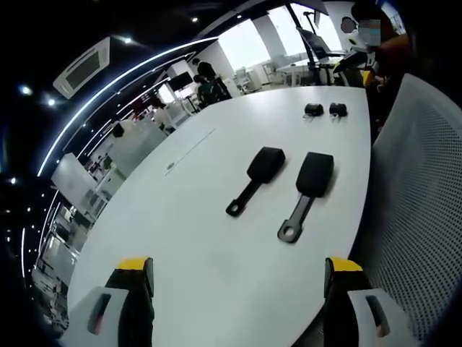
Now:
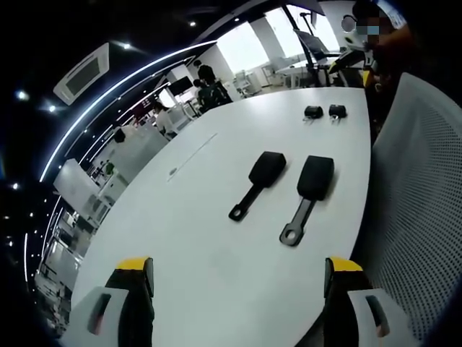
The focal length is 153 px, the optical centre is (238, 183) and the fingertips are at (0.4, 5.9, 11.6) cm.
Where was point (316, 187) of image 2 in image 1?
[315, 184]
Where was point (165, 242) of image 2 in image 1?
[162, 237]
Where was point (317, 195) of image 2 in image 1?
[317, 192]
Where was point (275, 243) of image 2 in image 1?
[273, 239]
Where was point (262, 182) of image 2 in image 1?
[260, 178]
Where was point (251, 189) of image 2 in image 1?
[249, 184]
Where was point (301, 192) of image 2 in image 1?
[300, 189]
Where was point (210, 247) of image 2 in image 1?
[206, 243]
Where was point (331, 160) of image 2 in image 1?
[331, 157]
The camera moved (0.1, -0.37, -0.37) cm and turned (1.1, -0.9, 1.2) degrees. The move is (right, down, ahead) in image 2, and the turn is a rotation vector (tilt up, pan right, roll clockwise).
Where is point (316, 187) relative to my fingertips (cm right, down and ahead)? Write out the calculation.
Match in image 1: (315, 184)
Lens distortion: small
Without the rotation = (315, 184) rotated by (-1.1, 0.9, -1.2) degrees = (318, 185)
Parallax in x = 318 - 316 = 2 px, too small to triangulate
Depth ≈ 20.7 cm
Right of the camera ≈ 11.7 cm
Down from the camera ≈ 0.6 cm
From the fingertips = (right, down, depth) - fingertips = (11.7, 0.6, 20.7) - (0.4, 5.9, 11.6) = (11.3, -5.3, 9.1) cm
If I closed now, would that point be between the fingertips? no
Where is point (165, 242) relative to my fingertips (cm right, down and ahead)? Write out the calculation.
Match in image 1: (162, 237)
Lens distortion: too large to triangulate
Depth ≈ 30.4 cm
Right of the camera ≈ -16.6 cm
Down from the camera ≈ 13.5 cm
From the fingertips = (right, down, depth) - fingertips = (-16.6, 13.5, 30.4) - (0.4, 5.9, 11.6) = (-17.0, 7.6, 18.8) cm
If I closed now, would that point be between the fingertips? no
